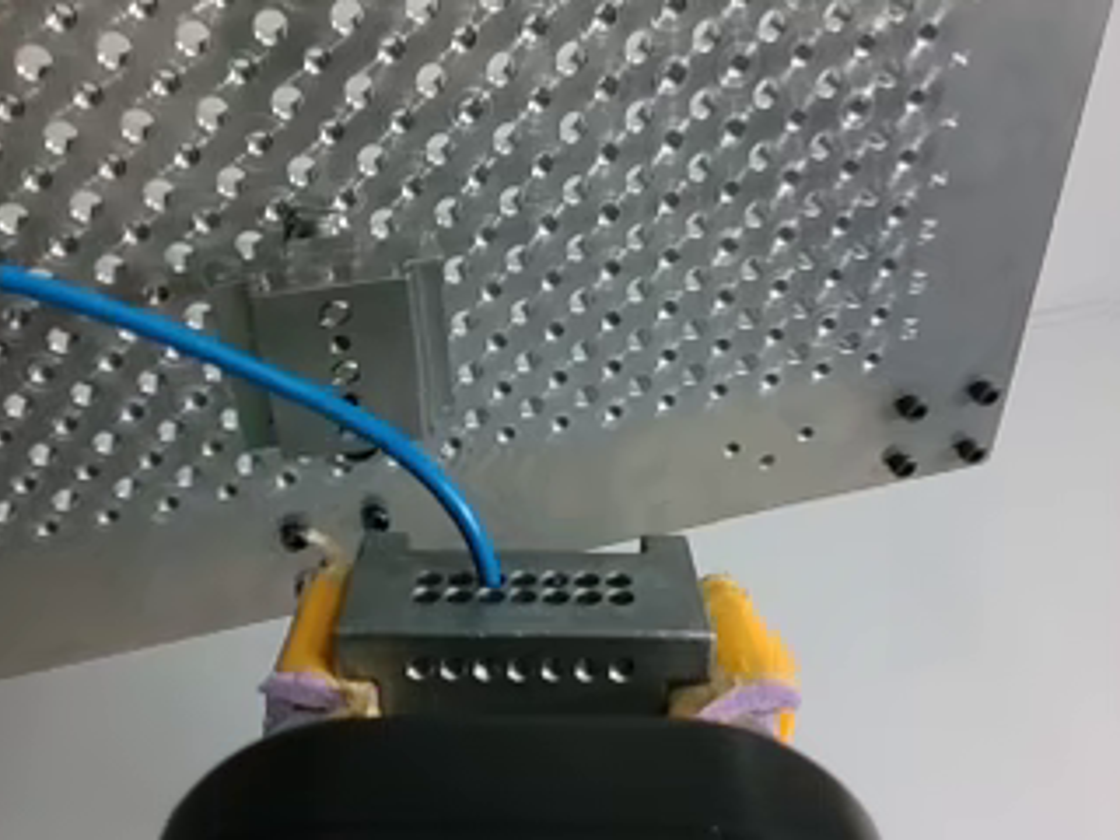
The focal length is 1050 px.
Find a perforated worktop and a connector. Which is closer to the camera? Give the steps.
Perforated worktop: at (677, 194), depth ≈ 33.1 cm
Connector: at (519, 607), depth ≈ 11.9 cm
Comparison: 11.9 < 33.1
Closer: connector
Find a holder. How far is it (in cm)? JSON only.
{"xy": [383, 330], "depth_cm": 20.5}
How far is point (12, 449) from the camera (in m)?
0.336
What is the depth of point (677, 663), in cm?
11.8
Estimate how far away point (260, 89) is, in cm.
28.4
